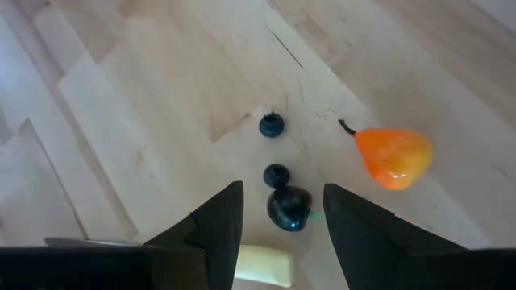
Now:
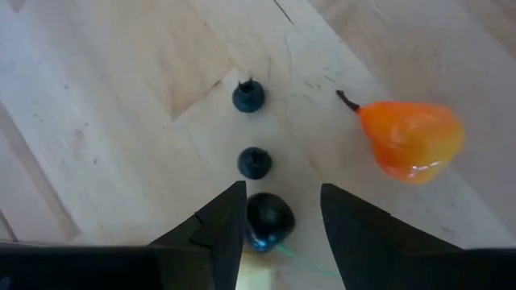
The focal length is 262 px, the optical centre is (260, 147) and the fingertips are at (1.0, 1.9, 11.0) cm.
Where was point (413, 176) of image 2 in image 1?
[394, 183]
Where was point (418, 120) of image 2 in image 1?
[396, 141]
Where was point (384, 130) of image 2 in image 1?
[372, 149]
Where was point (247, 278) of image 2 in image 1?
[270, 266]
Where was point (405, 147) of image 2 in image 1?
[387, 162]
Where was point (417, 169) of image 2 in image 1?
[397, 178]
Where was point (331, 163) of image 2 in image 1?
[337, 175]
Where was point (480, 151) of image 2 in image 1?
[451, 164]
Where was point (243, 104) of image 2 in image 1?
[267, 130]
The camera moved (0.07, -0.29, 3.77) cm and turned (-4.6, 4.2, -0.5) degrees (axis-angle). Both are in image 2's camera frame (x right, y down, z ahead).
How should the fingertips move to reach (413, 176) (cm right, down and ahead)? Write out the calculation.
Match in image 1: (394, 183)
Lens distortion: small
Corrected for the turn = (394, 183) rotated by (4.6, -4.2, 0.5) degrees = (369, 162)
Parallax in x = 369 - 413 = -44 px
Pixels from centre = 369 - 260 = 109 px
Depth = (focal length × move right - pixels from centre × move ahead) / parallax = (262 × 0.07 - 109 × 3.77) / (-44) = (18.34 - 410.93) / (-44) = -392.59 / (-44) = 8.9 cm
Right of the camera = (x - centre x) × depth / focal length = (413 - 260) × 8.9 / 262 = 5.2 cm
Down from the camera = (y - centre y) × depth / focal length = (176 - 147) × 8.9 / 262 = 1.0 cm
Offset = (right, down, depth) - fingertips = (5.2, 1.0, 8.9) - (1.0, 1.9, 11.0) = (4.2, -0.9, -2.1) cm
Would the fingertips close on that exact spot? maybe
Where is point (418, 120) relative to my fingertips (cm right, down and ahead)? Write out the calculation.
Match in image 1: (396, 141)
Lens distortion: small
Corrected for the turn = (396, 141) rotated by (4.6, -4.2, 0.5) degrees = (373, 122)
Parallax in x = 373 - 418 = -45 px
Pixels from centre = 373 - 260 = 113 px
Depth = (focal length × move right - pixels from centre × move ahead) / parallax = (262 × 0.07 - 113 × 3.77) / (-45) = (18.34 - 426.01) / (-45) = -407.67 / (-45) = 9.1 cm
Right of the camera = (x - centre x) × depth / focal length = (418 - 260) × 9.1 / 262 = 5.5 cm
Down from the camera = (y - centre y) × depth / focal length = (120 - 147) × 9.1 / 262 = -0.9 cm
Offset = (right, down, depth) - fingertips = (5.5, -0.9, 9.1) - (1.0, 1.9, 11.0) = (4.5, -2.8, -1.9) cm
Would the fingertips close on that exact spot? no
